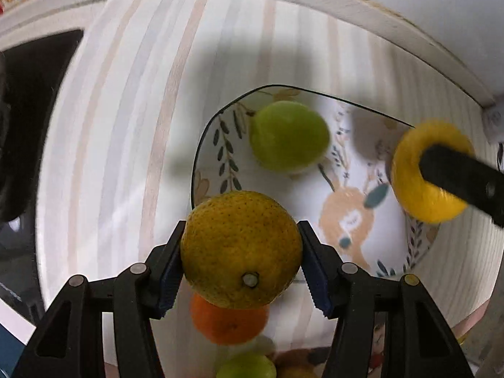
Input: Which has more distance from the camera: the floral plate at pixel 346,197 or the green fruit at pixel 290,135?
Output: The floral plate.
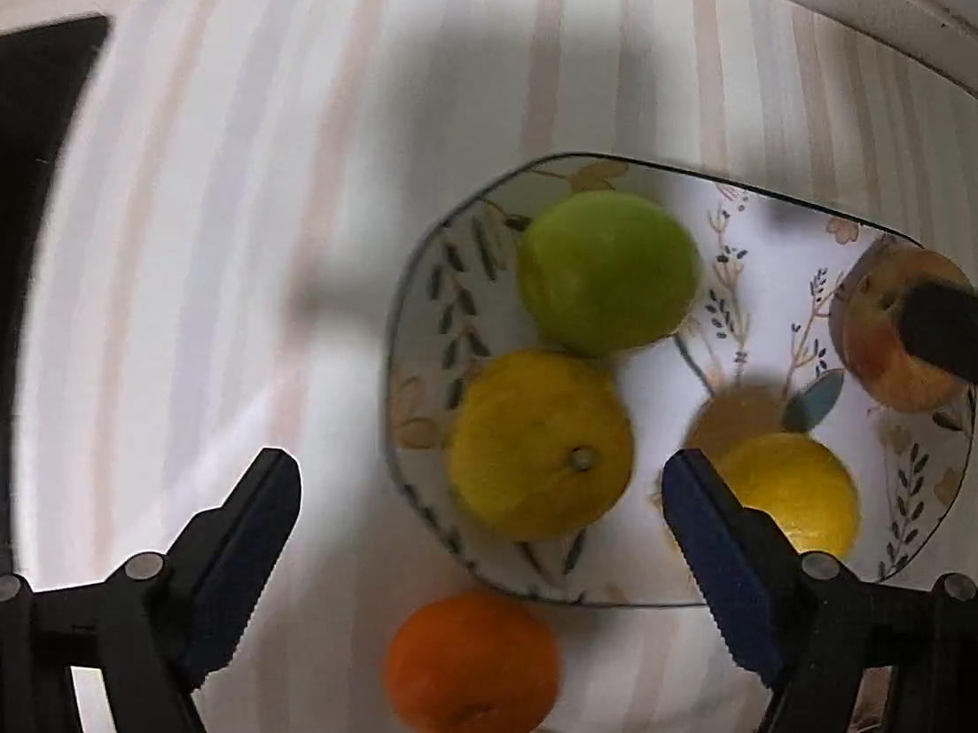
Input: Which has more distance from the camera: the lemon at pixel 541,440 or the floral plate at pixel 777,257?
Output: The floral plate.
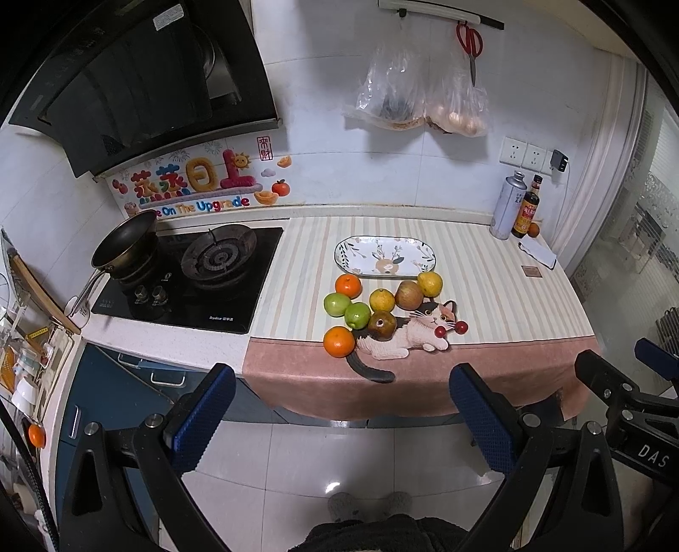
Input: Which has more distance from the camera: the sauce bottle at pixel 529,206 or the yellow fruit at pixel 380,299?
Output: The sauce bottle.
